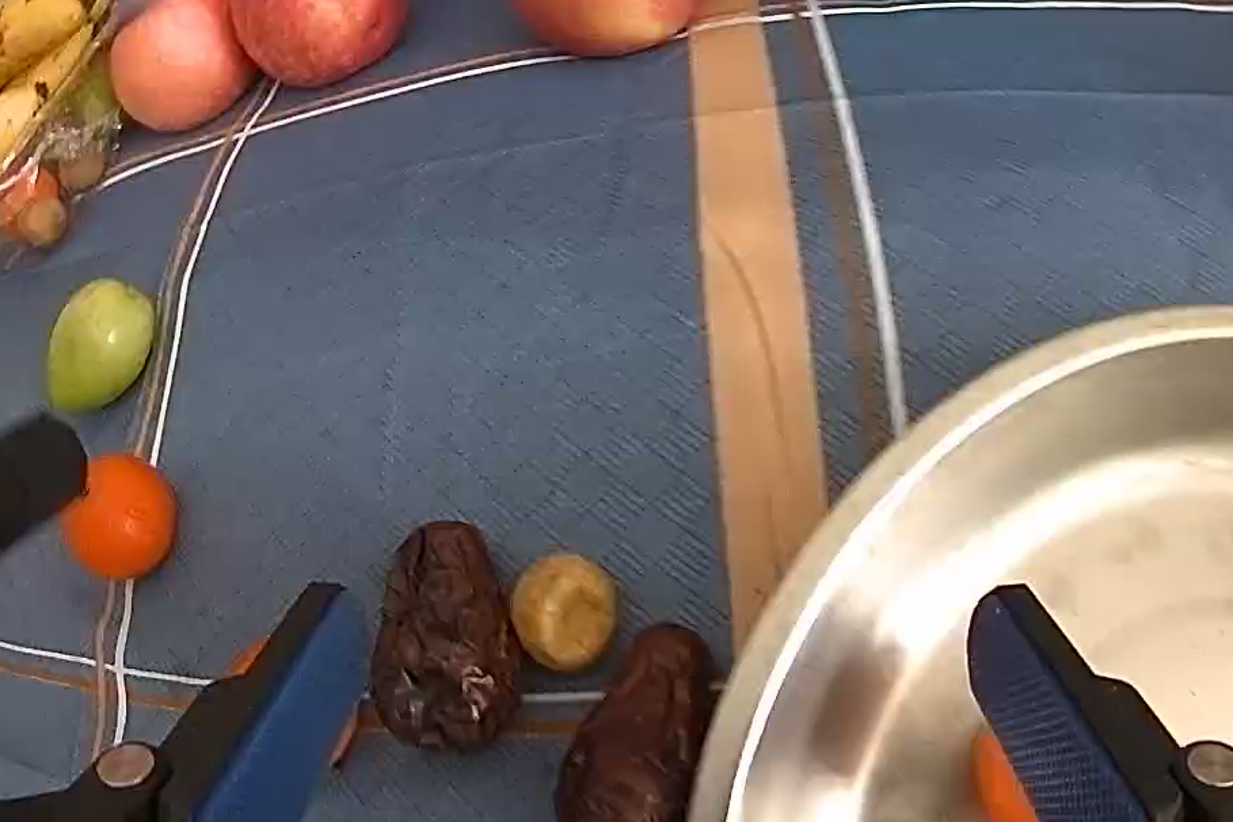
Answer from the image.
**Would you mind estimating how wide the dull yellow round fruit @ (564, 596) is? No need to be exact.**
Roughly 1 inch.

**how far between the dull yellow round fruit @ (564, 596) and the green fruit @ (105, 333)
No need to be exact.**
Roughly 8 inches.

**Say which is nearer to the lens: the green fruit @ (105, 333) or the shiny steel bowl @ (1167, 474).**
The shiny steel bowl.

